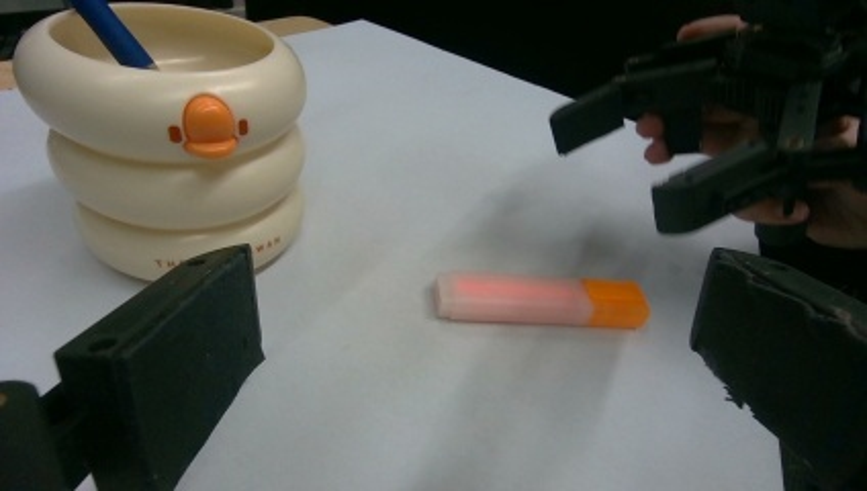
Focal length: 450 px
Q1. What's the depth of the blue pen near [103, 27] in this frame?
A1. Estimated at 6.9 inches.

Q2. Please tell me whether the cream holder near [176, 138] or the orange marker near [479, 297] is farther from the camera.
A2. Looks like the orange marker.

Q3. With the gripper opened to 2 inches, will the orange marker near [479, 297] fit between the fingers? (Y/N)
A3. Y

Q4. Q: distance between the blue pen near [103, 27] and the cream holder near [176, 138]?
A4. About 2.7 inches.

